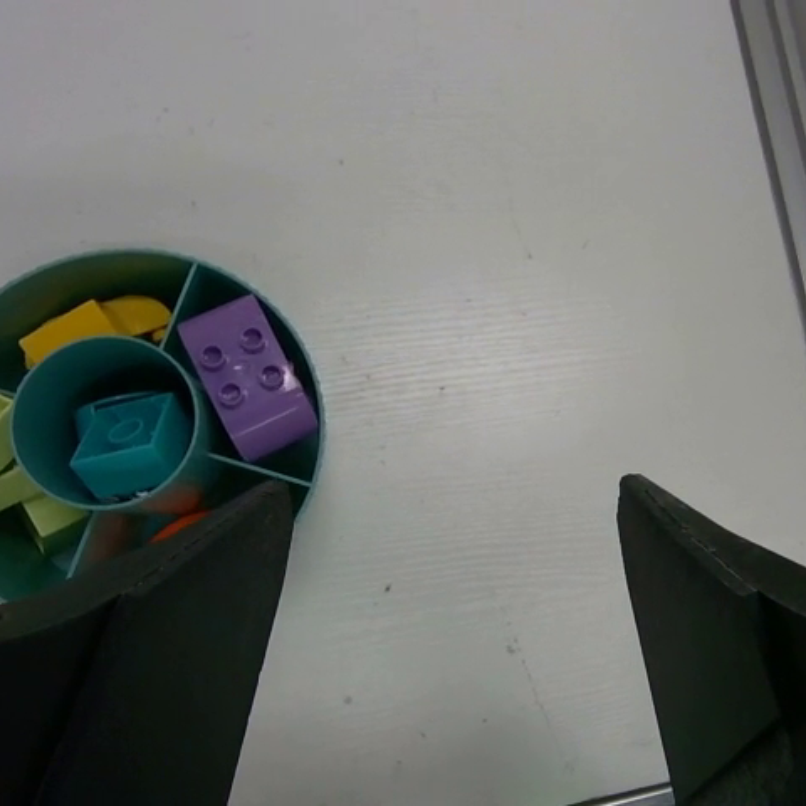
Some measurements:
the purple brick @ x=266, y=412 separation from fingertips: 0.13 m
